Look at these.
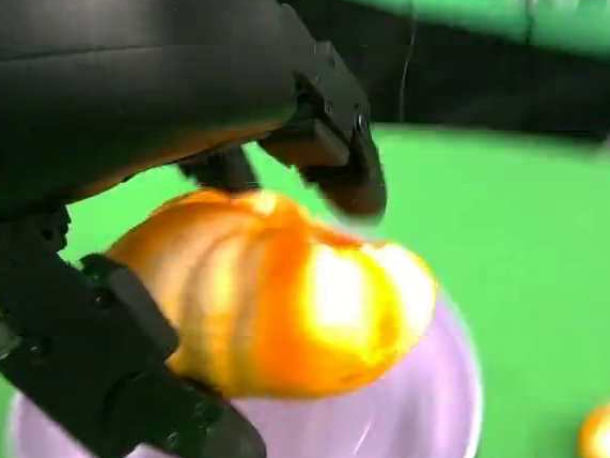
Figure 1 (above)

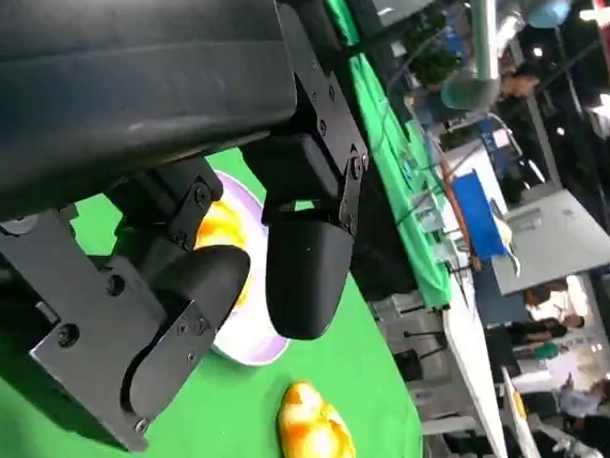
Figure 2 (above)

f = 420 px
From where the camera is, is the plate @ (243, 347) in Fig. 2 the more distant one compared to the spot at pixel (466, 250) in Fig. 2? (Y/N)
N.
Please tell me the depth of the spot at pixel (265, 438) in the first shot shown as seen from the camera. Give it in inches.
About 7.1 inches.
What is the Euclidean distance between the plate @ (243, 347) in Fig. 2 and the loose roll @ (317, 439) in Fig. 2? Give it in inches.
About 4.4 inches.
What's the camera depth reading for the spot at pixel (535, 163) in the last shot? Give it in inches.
About 169.3 inches.
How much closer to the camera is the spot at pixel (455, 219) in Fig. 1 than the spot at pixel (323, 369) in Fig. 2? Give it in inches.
7.7 inches.
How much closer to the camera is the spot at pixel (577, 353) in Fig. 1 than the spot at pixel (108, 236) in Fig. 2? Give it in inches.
3.0 inches.
